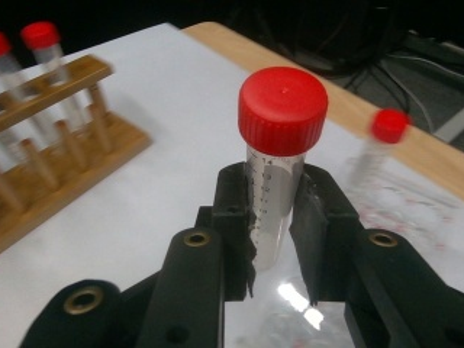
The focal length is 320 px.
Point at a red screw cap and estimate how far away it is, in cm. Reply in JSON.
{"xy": [390, 121], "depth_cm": 18.1}
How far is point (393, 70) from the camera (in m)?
1.676
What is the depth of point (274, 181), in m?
0.084
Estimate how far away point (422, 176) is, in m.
0.350
